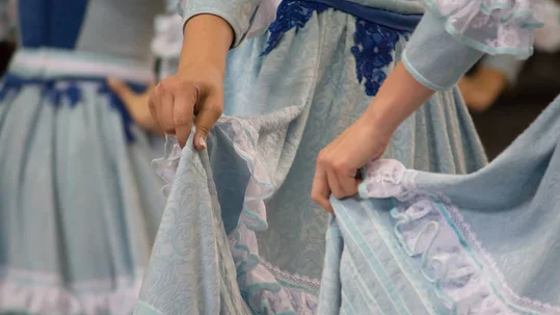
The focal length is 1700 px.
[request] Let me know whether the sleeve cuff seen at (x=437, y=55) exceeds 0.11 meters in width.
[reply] No.
